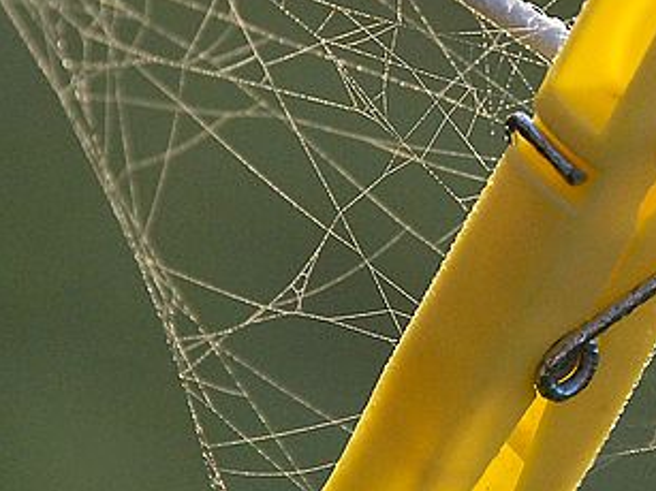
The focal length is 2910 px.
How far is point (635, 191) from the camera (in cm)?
22.4
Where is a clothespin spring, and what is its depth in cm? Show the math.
Position in the image: (584, 340)
Edge pixels: (578, 393), (586, 169)
Span in pixels = sqrt((586 - 578)^2 + (393 - 169)^2) = 224 px
True span ≈ 1.8 cm
Depth = focal length * true span / span in pixels = 2910 * 1.8 / 224 = 23.4 cm
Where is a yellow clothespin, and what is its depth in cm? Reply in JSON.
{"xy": [556, 284], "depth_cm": 22.8}
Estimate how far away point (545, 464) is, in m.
0.244
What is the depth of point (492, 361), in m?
0.231
